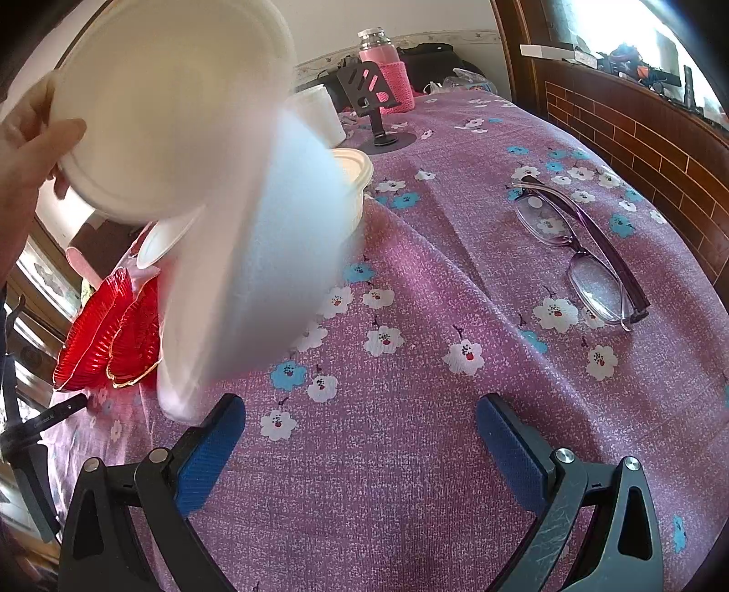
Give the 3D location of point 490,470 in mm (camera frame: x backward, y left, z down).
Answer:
(-93, -53, 64)

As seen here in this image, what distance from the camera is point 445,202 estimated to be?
0.206m

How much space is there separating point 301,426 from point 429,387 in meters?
0.066

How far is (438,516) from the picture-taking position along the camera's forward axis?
0.088 meters

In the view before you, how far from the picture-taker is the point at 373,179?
265 millimetres

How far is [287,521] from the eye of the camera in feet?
0.335

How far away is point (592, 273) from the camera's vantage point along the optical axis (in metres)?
0.126

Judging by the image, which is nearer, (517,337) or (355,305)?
(517,337)

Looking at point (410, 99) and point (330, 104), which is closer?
point (330, 104)

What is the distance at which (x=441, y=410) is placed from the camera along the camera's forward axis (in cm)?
11.6

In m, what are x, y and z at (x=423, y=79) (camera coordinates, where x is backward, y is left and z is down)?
(-1.001, -0.313, -1.166)

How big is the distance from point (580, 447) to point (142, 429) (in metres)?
0.282

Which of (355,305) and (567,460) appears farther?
(355,305)

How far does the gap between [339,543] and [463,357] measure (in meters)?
0.105

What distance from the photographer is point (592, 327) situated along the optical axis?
0.365 feet

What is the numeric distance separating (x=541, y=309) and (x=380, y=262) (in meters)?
0.106

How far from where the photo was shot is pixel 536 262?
148 mm

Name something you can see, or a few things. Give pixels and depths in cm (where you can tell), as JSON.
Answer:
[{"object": "blurred white bowl", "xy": [264, 273]}, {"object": "lidded cream tub", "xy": [356, 178], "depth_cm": 17.8}, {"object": "pink flask", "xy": [387, 68]}, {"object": "white cup", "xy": [318, 114], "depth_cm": 33.3}, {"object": "black phone stand", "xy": [374, 105], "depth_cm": 28.8}, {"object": "white plate", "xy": [168, 105]}]
